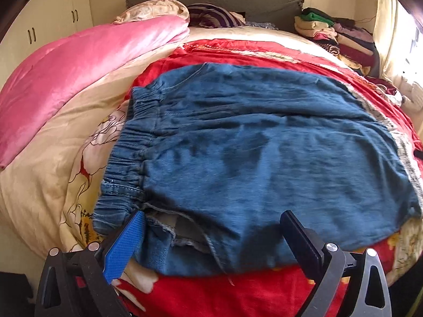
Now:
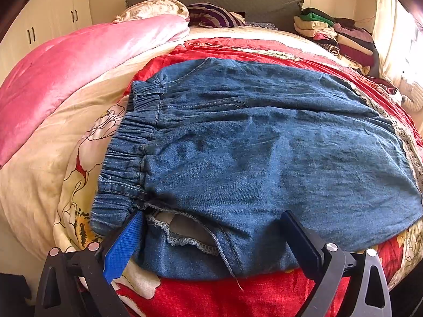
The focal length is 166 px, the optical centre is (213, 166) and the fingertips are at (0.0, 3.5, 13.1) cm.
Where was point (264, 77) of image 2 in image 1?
[259, 82]
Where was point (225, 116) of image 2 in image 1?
[217, 124]
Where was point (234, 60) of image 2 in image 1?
[231, 65]
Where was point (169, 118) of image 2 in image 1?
[165, 127]
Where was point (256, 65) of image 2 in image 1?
[252, 69]
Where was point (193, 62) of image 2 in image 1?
[191, 68]
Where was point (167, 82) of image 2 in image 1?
[165, 88]
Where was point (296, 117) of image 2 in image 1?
[286, 123]
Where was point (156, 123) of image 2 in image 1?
[154, 131]
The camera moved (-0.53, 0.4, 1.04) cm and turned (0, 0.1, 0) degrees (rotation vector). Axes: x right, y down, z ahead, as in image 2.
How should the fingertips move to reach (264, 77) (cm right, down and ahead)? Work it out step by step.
In image 1: (259, 82)
Lens distortion: too large to triangulate
Estimated depth ≈ 21.9 cm
Right of the camera ≈ 7.7 cm
Down from the camera ≈ -13.5 cm
Offset = (right, down, depth) - fingertips = (7.7, -13.5, 21.9) - (0.0, 3.5, 13.1) = (7.7, -17.0, 8.8) cm
Between the fingers? no
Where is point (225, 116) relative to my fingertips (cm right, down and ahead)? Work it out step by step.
In image 1: (217, 124)
Lens distortion: small
Without the rotation = (217, 124) rotated by (0, -0.1, 0) degrees = (217, 124)
Parallax in x = 217 - 225 = -8 px, too small to triangulate
Estimated depth ≈ 14.6 cm
Right of the camera = (x - centre x) · depth / focal length = (225 - 213) · 14.6 / 166 = 1.1 cm
Down from the camera = (y - centre y) · depth / focal length = (116 - 166) · 14.6 / 166 = -4.4 cm
Offset = (right, down, depth) - fingertips = (1.1, -4.4, 14.6) - (0.0, 3.5, 13.1) = (1.1, -7.9, 1.5) cm
Between the fingers? no
